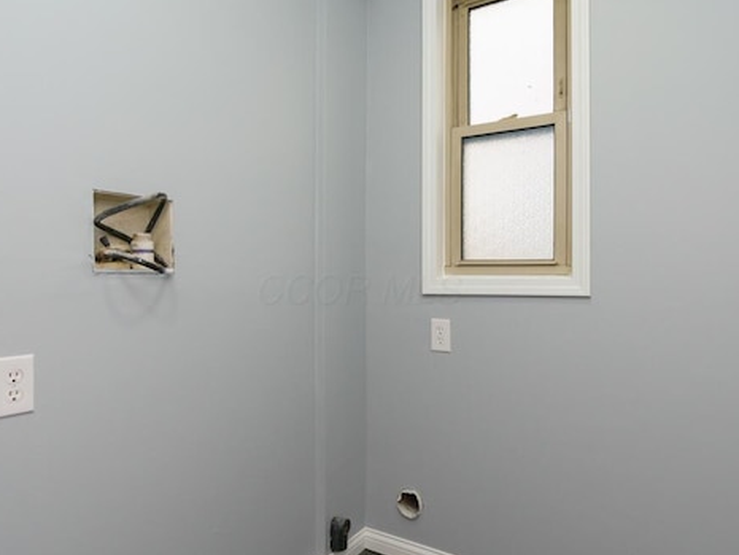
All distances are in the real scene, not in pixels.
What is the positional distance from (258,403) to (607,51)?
164 cm

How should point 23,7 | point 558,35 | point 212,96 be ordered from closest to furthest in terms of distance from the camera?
point 23,7 → point 212,96 → point 558,35

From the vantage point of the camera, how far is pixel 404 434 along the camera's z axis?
198 cm

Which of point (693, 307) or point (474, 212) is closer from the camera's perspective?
point (693, 307)

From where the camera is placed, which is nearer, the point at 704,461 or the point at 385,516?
the point at 704,461

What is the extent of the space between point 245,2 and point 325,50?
0.38m

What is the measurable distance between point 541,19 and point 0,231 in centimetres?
187

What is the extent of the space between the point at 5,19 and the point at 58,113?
0.19m

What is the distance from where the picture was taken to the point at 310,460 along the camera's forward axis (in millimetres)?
1813

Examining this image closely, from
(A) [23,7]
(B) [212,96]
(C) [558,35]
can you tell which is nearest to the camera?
(A) [23,7]

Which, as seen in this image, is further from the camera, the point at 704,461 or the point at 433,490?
the point at 433,490

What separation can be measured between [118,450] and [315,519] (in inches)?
36.1

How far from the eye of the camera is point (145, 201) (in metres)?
1.21

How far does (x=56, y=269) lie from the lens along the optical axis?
41.7 inches

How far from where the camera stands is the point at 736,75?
1420 mm

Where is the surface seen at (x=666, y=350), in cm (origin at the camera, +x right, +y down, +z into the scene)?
(92, 23, 150)

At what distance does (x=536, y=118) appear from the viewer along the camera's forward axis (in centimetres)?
178

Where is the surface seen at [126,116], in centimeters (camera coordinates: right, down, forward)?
(-61, -40, 120)

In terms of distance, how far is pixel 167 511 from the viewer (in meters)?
1.31

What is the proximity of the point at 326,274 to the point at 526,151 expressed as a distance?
2.93ft

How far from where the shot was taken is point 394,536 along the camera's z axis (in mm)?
1993

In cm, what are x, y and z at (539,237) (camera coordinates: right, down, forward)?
(64, -15, 182)

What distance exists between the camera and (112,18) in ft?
3.85
